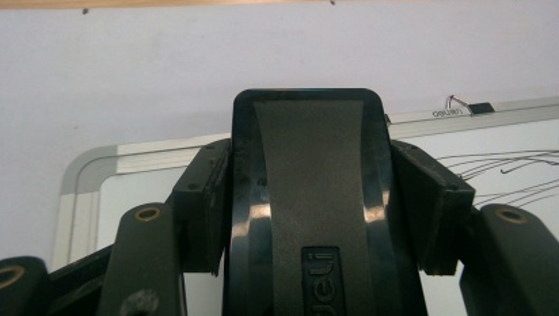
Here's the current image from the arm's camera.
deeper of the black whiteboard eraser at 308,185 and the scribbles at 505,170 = The scribbles.
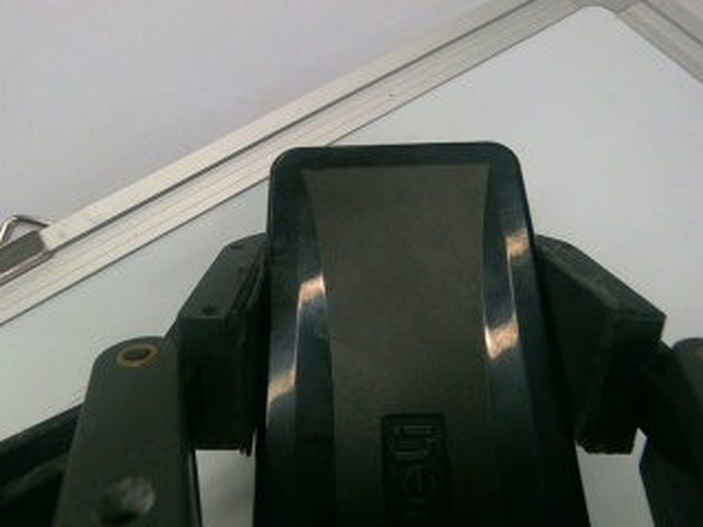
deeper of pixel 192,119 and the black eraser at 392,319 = Pixel 192,119.
